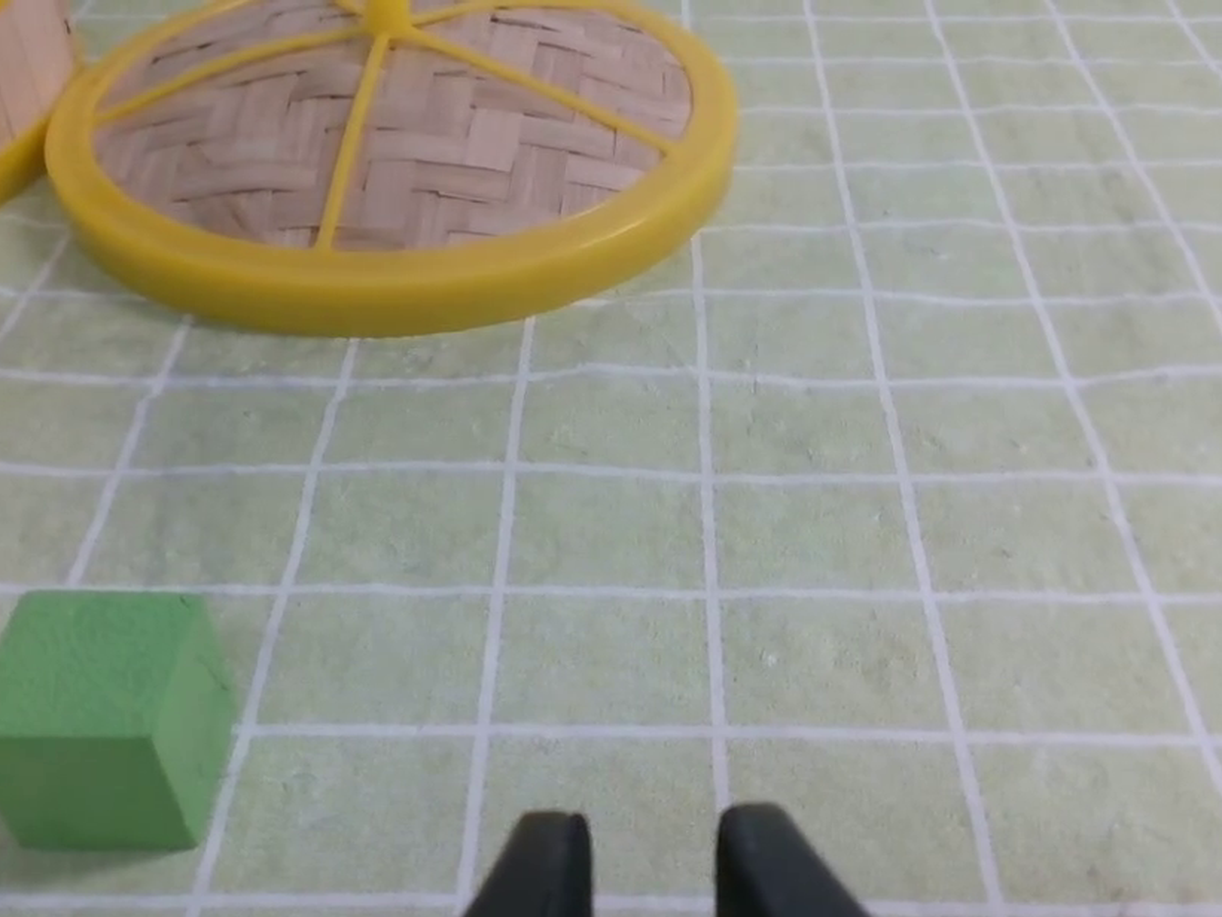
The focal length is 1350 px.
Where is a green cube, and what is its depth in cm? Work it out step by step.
Position in the image: (100, 716)
Edges: (97, 848), (100, 592)
Size in the image = √((100 - 97)² + (848 - 592)²) = 256 px
Real size ≈ 4.8 cm
Depth = focal length · real size / size in the image = 1350 · 4.8 / 256 = 25.3 cm
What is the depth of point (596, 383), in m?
0.367
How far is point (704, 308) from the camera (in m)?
0.391
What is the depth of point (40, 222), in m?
0.433
